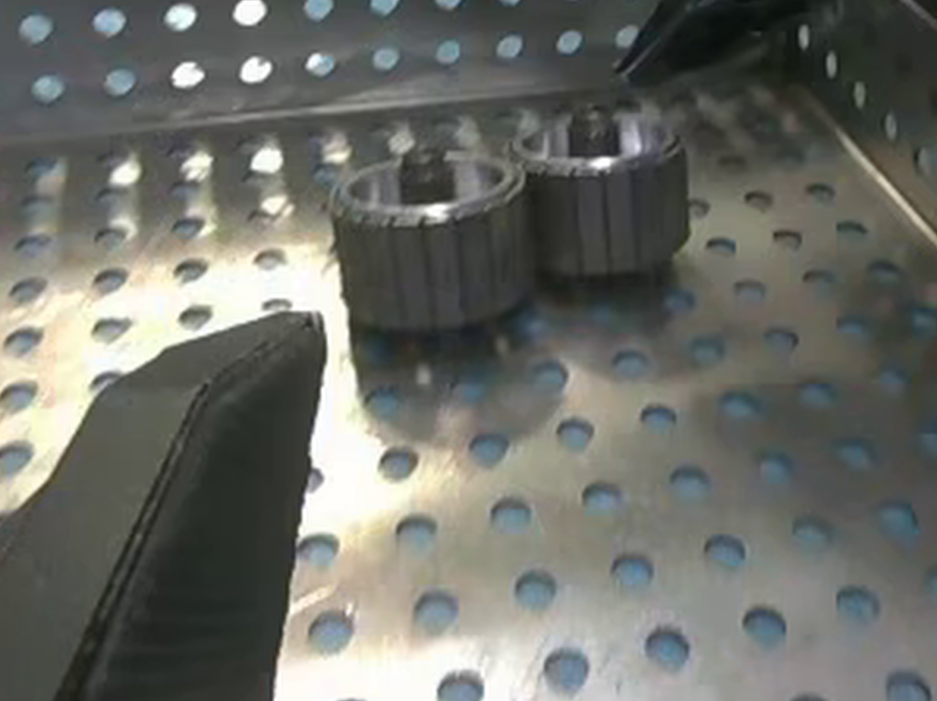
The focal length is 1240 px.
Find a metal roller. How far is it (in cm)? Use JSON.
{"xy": [429, 224], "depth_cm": 21.4}
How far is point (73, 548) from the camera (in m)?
0.067
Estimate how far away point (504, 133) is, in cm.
28.1
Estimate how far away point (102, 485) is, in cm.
7.1
